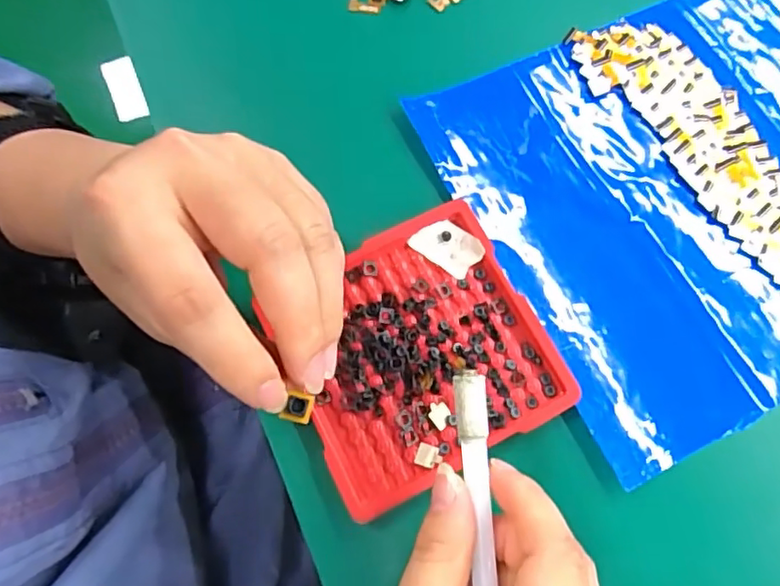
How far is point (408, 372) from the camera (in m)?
0.24
